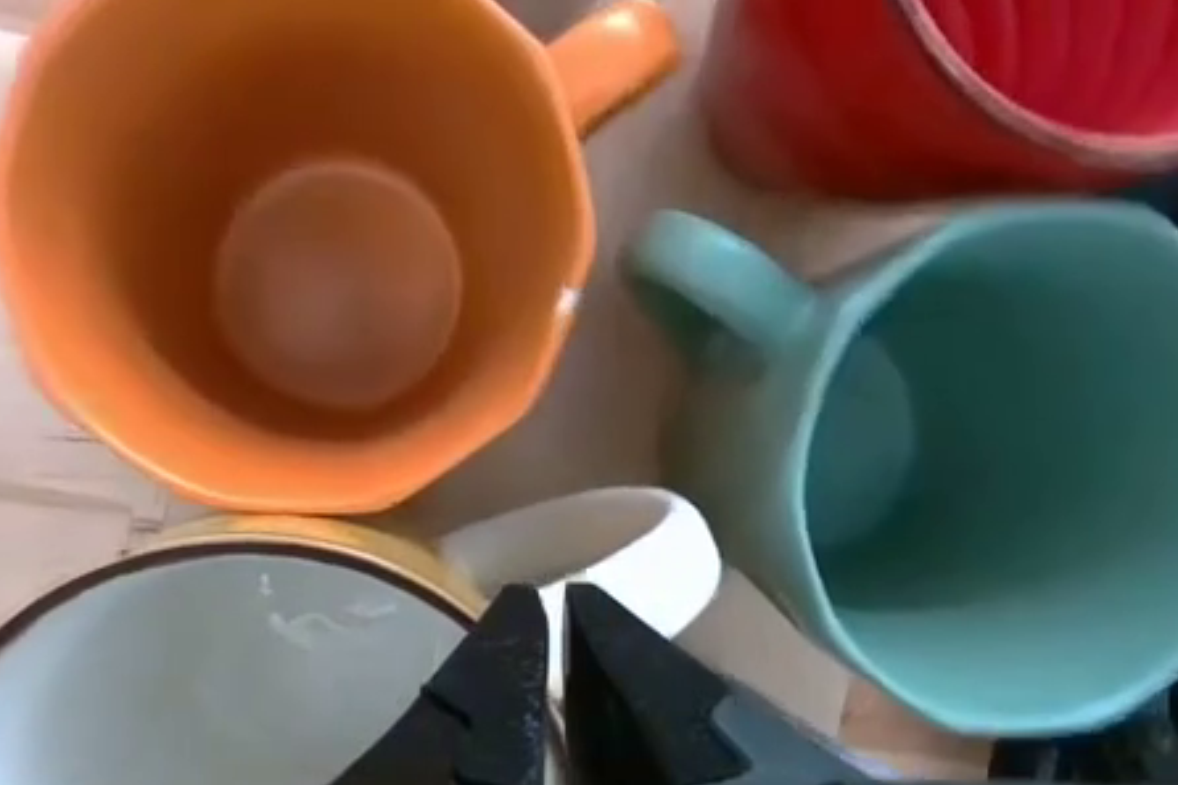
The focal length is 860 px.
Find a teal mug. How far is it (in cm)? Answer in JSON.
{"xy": [978, 455], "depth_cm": 20.7}
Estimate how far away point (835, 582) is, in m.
0.21
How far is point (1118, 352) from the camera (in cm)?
16.1
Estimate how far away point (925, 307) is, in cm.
20.0
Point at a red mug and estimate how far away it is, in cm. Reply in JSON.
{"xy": [878, 99], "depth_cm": 13.9}
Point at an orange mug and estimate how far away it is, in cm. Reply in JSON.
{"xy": [286, 207], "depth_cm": 21.0}
